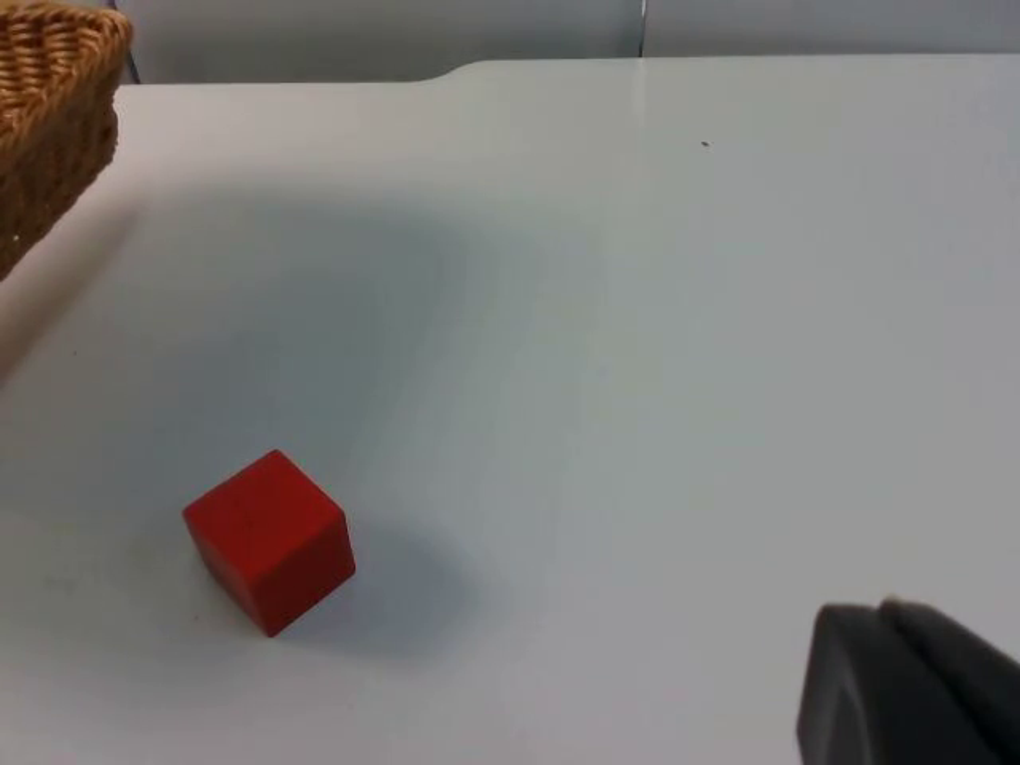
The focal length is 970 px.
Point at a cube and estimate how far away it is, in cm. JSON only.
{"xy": [270, 541], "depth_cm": 41.3}
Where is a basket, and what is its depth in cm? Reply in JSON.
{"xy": [48, 110], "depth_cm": 47.1}
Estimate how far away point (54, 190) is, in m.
0.504
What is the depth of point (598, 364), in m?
0.551
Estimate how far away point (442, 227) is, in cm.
63.0
